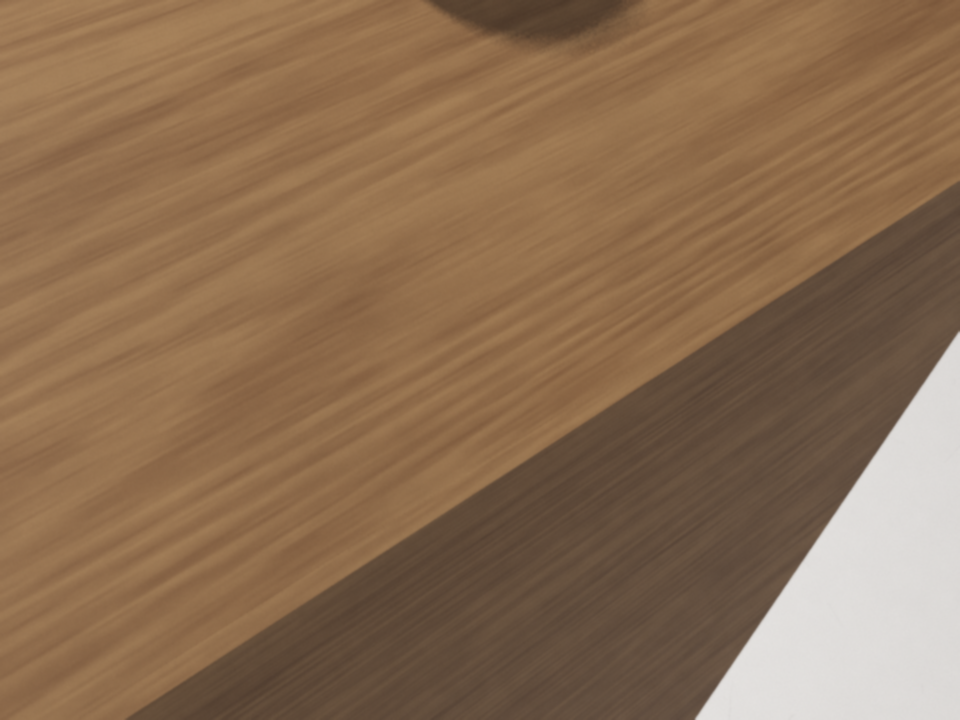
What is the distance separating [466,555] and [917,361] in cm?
23.1

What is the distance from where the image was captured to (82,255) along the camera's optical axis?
0.33m

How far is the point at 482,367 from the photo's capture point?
1.102 ft

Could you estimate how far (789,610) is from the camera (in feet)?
7.24

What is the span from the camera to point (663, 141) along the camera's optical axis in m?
0.39

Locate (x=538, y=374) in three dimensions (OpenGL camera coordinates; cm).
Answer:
(1.1, -0.3, -33.8)

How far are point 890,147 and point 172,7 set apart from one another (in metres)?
0.17

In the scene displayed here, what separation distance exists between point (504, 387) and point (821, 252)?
0.09m

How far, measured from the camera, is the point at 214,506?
0.30m

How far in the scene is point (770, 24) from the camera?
1.412 feet

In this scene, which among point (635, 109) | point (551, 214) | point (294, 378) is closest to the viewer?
point (294, 378)

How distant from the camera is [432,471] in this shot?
1.040 feet

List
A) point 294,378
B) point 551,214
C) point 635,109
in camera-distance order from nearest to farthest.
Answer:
point 294,378 → point 551,214 → point 635,109

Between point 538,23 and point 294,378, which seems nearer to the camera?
point 294,378

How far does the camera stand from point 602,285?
0.36 metres

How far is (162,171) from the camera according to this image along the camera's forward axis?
348 mm

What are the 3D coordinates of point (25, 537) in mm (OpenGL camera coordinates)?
(-73, -29, -288)

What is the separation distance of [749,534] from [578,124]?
0.592 feet

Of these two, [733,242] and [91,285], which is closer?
[91,285]

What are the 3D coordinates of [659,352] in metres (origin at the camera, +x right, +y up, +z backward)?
(0.035, 0.001, -0.350)

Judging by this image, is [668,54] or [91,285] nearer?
[91,285]

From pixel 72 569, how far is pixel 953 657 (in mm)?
2073

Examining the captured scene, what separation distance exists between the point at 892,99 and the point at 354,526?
190 millimetres
